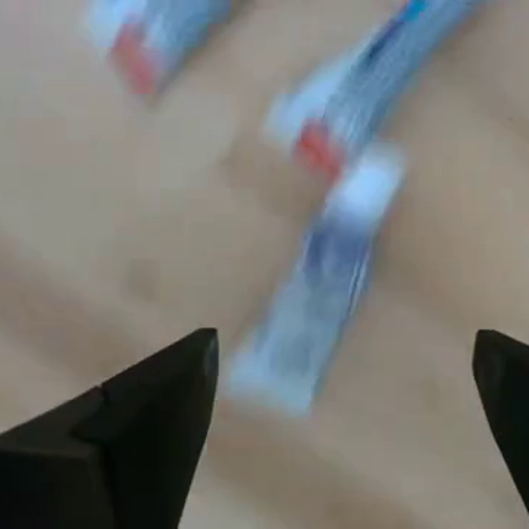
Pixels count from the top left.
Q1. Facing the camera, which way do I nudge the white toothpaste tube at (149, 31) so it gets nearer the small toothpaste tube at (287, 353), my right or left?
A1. left

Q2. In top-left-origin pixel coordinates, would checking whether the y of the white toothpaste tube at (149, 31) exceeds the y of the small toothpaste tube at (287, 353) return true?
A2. no

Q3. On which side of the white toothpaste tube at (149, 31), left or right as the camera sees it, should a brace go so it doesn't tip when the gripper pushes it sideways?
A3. left

